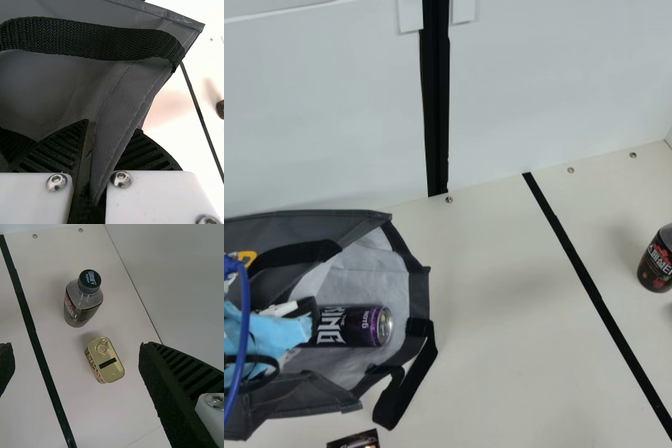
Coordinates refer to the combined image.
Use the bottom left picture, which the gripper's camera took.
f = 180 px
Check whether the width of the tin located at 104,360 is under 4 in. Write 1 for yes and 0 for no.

1

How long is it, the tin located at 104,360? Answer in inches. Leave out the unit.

4

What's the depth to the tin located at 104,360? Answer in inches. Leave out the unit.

16

